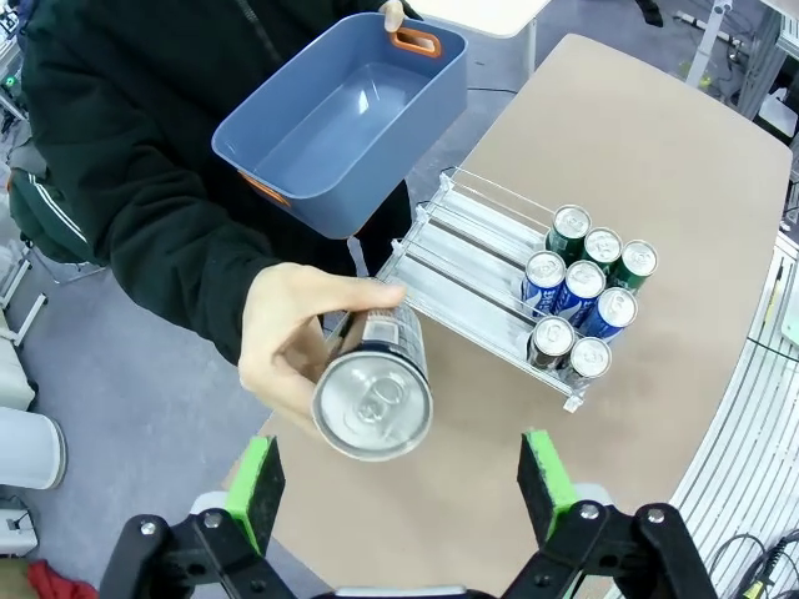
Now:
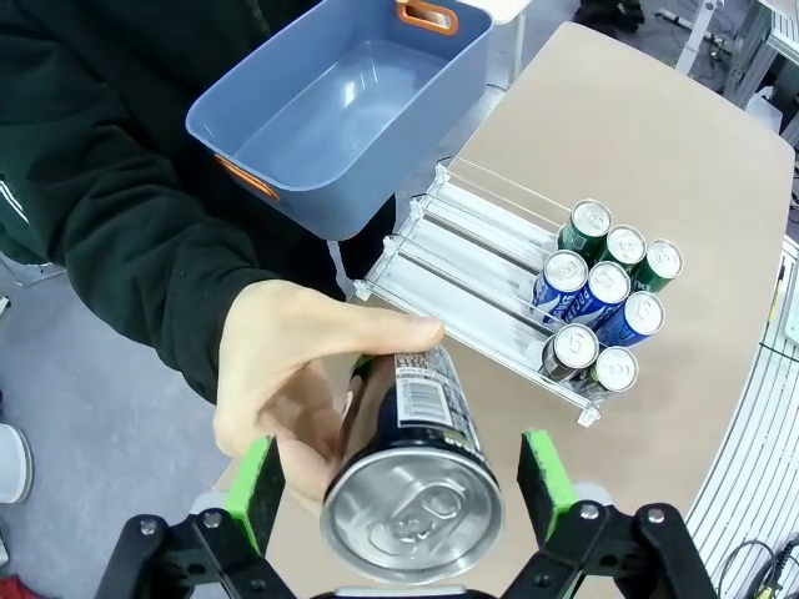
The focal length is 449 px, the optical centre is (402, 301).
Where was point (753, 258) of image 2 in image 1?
[742, 258]
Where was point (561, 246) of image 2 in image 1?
[547, 247]
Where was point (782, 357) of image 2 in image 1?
[777, 355]
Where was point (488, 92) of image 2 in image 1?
[508, 99]
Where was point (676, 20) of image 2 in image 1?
[694, 23]
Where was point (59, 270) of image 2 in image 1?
[96, 269]
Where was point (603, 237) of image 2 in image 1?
[581, 239]
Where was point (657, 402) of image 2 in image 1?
[640, 392]
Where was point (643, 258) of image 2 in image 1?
[618, 258]
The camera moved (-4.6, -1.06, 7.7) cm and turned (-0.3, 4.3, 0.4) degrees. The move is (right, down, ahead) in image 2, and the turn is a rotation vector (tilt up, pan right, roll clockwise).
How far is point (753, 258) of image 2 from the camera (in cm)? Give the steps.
In image 1: (742, 258)
Lens distortion: too large to triangulate
Depth by eye: about 60.2 cm
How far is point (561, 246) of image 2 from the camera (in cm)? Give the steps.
In image 1: (547, 247)
Lens distortion: small
Corrected for the turn = (547, 247) rotated by (0.3, -4.3, -0.4) degrees = (510, 245)
Parallax in x = 510 - 561 = -51 px
Pixels from centre = 510 - 402 = 108 px
Depth = (focal length * move right - pixels from centre * move ahead) / parallax = (449 * (-4.6) - 108 * 7.7) / (-51) = (-2065.4 - 831.6) / (-51) = -2897 / (-51) = 56.8 cm
